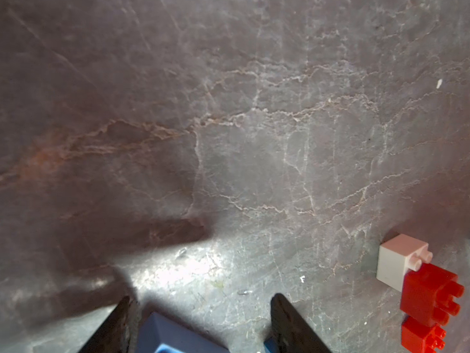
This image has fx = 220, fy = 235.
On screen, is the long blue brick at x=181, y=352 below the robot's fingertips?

yes

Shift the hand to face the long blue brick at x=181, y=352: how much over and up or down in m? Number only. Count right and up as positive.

(-0.010, -0.022)

